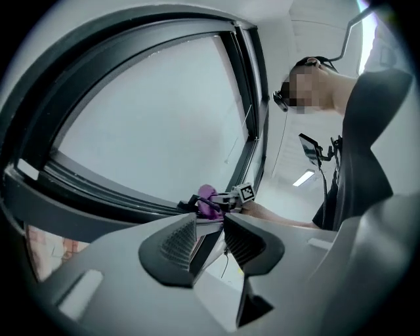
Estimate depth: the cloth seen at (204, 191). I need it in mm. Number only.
432
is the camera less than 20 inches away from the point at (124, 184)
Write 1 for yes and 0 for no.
1
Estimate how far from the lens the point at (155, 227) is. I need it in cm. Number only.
7.1
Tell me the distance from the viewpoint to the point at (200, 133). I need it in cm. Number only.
37.1
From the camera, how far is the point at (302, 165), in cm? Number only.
208.6
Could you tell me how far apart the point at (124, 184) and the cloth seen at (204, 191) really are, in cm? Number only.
30.6
